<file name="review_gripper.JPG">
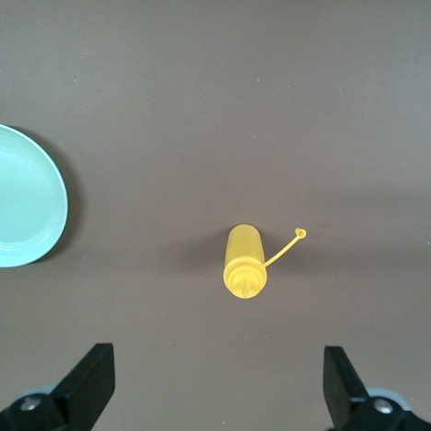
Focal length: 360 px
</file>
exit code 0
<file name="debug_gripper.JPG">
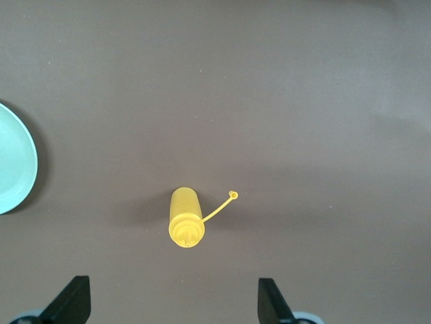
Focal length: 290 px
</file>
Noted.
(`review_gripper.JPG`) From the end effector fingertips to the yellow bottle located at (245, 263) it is 0.221 m.
